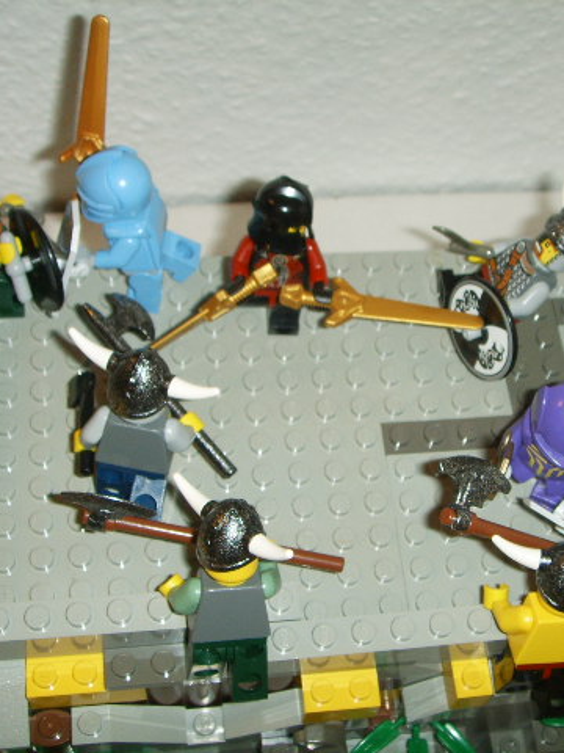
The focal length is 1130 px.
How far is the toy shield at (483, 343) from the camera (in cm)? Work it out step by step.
Endpoints: (470, 277), (493, 381)
True span: about 2.4 cm
Span in pixels = sqrt((493 - 470)^2 + (381 - 277)^2) = 107 px
Depth = focal length * true span / span in pixels = 1130 * 2.4 / 107 = 25.3 cm
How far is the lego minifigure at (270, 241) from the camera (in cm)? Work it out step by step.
Endpoints: (279, 176), (279, 335)
True span: about 3.6 cm
Span in pixels = 335 - 176 = 159 px
Depth = focal length * true span / span in pixels = 1130 * 3.6 / 159 = 25.6 cm
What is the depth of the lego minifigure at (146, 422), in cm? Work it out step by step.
Endpoints: (147, 347), (147, 516)
True span: about 3.5 cm
Span in pixels = 516 - 347 = 169 px
Depth = focal length * true span / span in pixels = 1130 * 3.5 / 169 = 23.4 cm
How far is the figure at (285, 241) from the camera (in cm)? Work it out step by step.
Endpoints: (279, 176), (279, 334)
True span: about 3.6 cm
Span in pixels = 334 - 176 = 158 px
Depth = focal length * true span / span in pixels = 1130 * 3.6 / 158 = 25.7 cm
